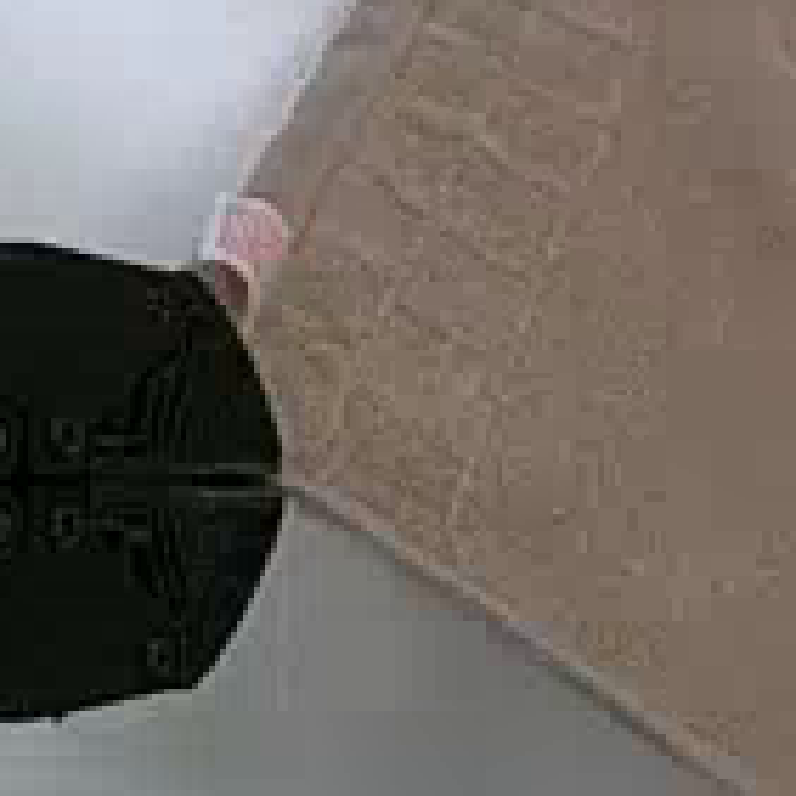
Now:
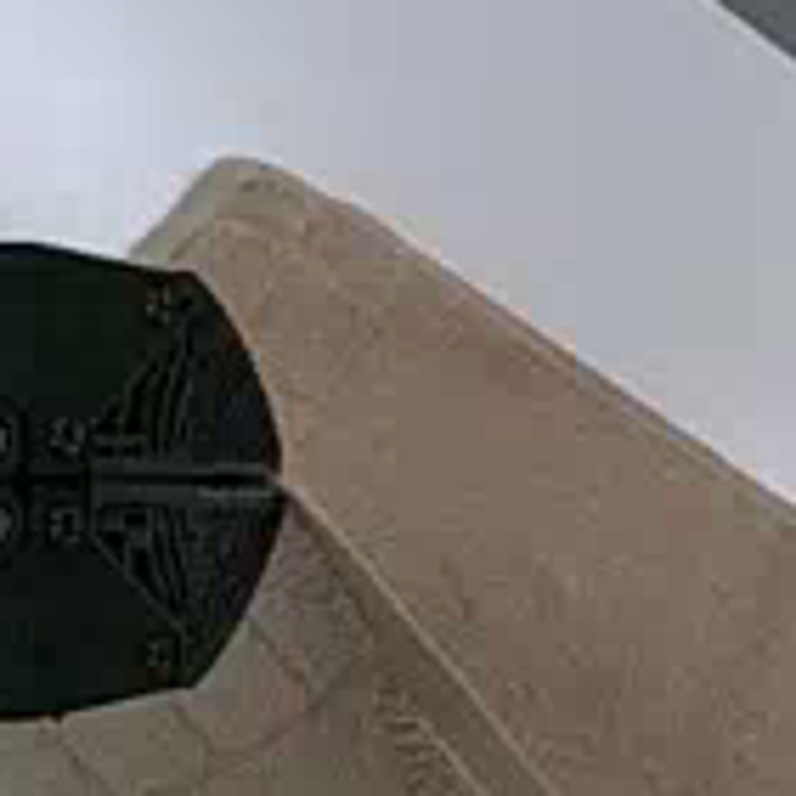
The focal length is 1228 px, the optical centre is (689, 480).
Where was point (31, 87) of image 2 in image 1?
out of view
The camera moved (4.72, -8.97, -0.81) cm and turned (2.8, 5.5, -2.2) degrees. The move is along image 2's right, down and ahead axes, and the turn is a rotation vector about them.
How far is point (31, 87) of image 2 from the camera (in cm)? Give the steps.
Same point in image 1: out of view, so can't triangulate
Depth by eye ≈ 35.6 cm
